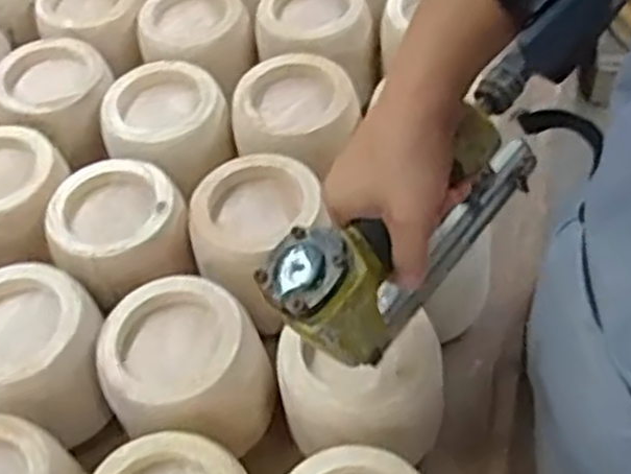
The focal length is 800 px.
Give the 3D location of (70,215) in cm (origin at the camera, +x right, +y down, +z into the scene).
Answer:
(-23.8, -2.1, 77.7)

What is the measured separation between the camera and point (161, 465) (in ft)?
1.959

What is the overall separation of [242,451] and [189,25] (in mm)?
485

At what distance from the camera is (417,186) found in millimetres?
486

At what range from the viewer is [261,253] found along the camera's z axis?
68.4cm

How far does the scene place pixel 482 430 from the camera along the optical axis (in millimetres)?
725

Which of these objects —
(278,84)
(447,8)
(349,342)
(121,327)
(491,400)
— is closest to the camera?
(447,8)

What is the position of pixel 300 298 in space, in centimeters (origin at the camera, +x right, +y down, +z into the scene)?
(-0.9, 3.6, 47.6)

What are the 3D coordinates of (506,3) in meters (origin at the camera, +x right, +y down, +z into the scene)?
(0.110, -0.135, 0.458)

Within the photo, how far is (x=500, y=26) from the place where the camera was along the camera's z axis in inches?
18.16

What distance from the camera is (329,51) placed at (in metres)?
0.864

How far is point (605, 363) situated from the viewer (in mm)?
418

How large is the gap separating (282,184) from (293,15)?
24.9 cm

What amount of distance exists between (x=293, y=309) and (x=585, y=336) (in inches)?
6.56

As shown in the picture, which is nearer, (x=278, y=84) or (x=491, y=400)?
(x=491, y=400)

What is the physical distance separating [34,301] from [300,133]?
0.288 metres

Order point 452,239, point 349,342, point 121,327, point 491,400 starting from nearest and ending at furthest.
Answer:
1. point 349,342
2. point 452,239
3. point 121,327
4. point 491,400

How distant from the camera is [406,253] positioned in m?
0.503

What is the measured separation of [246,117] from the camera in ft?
2.585

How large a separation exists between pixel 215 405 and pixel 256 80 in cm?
34.0

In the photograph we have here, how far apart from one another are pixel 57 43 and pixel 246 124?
246 mm

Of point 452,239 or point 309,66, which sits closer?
point 452,239
